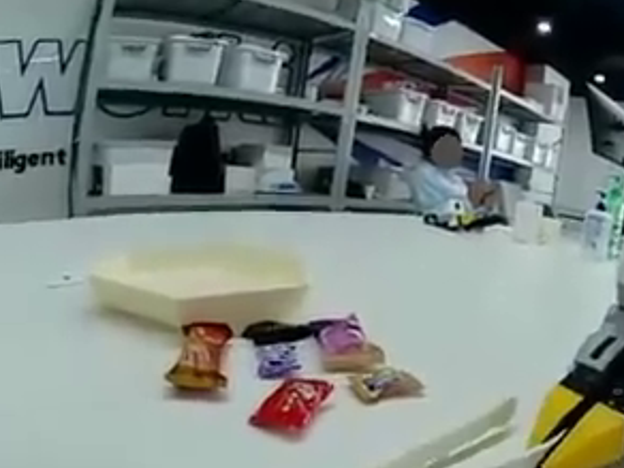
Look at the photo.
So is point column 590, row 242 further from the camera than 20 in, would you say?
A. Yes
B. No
A
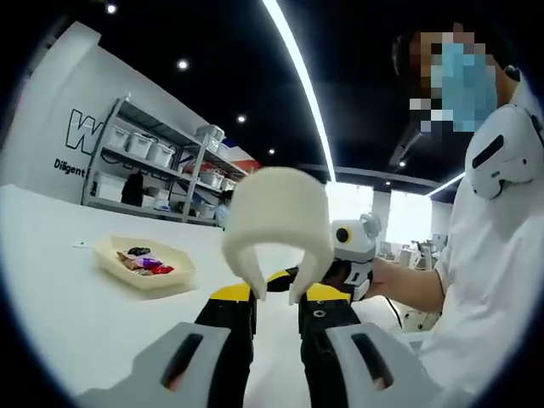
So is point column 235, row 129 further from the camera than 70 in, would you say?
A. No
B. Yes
B
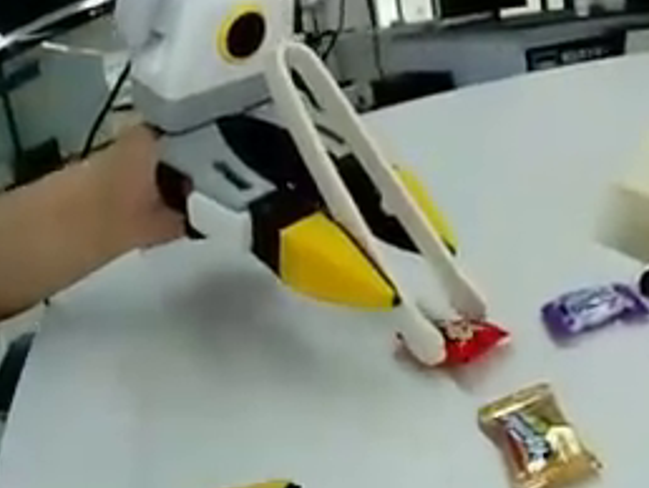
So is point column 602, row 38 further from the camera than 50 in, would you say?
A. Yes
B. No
A
